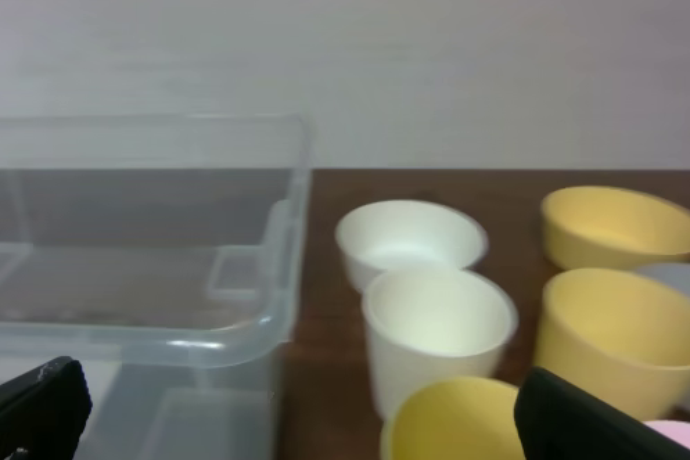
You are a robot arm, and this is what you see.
Imagine showing someone this image flipped left-to-right; which object would they see farther left, the yellow cup at column 629, row 335 or the white cup at column 439, row 312?
=> The yellow cup.
If the image were rotated 90 degrees clockwise, would the white cup at column 439, row 312 be above or below the yellow cup at column 629, row 335?
=> Above.
